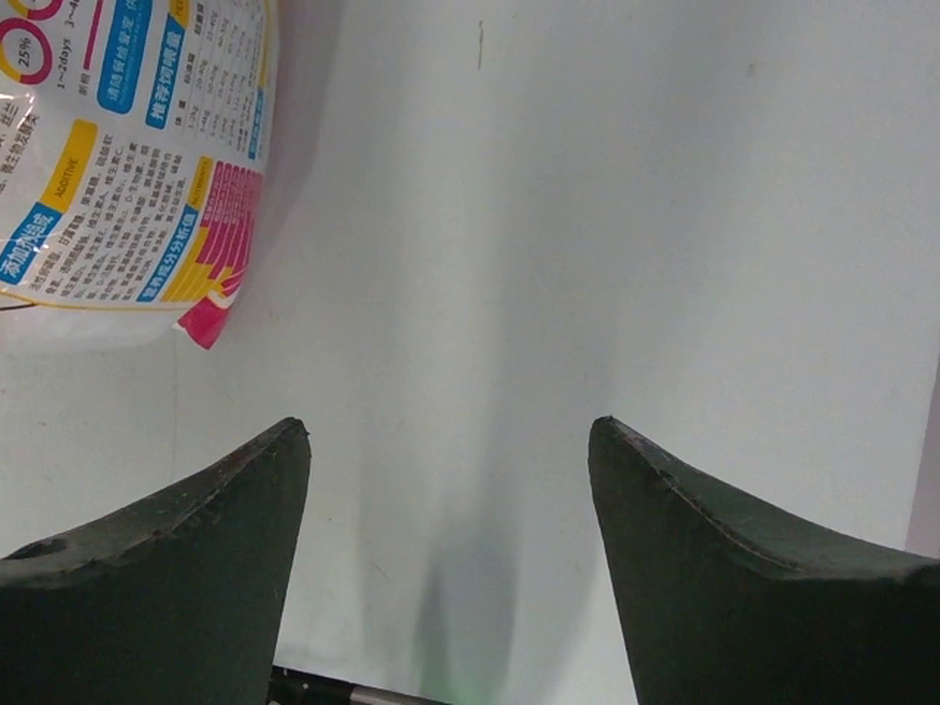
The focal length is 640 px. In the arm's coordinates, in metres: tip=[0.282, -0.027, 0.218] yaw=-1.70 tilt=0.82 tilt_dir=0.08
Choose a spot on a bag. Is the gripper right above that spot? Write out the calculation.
Bag: at (47, 125)
Where the gripper would land: (533, 354)
Offset right in the picture ≈ -0.134 m
Offset up in the picture ≈ 0.086 m
Picture right, in the arm's axes = (cos(yaw), sin(yaw)) = (cos(-1.70), sin(-1.70)) = (-0.129, -0.992)
Picture up, in the arm's axes = (-sin(yaw), cos(yaw)) = (0.992, -0.129)
Move = offset right * picture right + offset up * picture up = -0.134 * (-0.129, -0.992) + 0.086 * (0.992, -0.129) = (0.103, 0.122) m
Goal = tip + move = (0.282, -0.027) + (0.103, 0.122) = (0.385, 0.095) m
Distance to move = sqrt(0.103^2 + 0.122^2) = 0.160 m
Lined up (within 0.02 m)? 0.160 >= 0.02, so no
